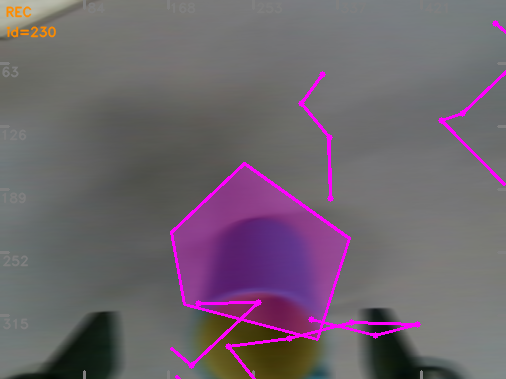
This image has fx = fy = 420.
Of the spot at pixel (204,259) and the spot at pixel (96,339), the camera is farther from the spot at pixel (204,259).
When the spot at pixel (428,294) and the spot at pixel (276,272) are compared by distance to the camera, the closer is the spot at pixel (276,272).
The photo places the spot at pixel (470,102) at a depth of 11 in.
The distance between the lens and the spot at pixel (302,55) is 11 in.
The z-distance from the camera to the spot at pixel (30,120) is 12 in.
